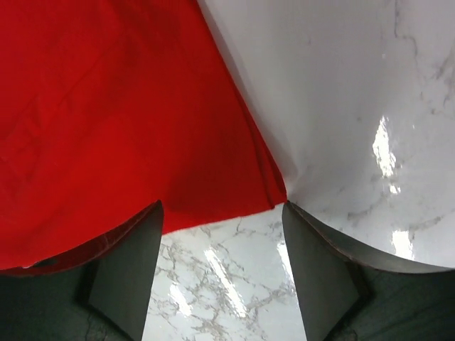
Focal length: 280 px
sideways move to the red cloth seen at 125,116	Left: 5cm
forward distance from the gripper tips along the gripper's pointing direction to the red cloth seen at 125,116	4cm
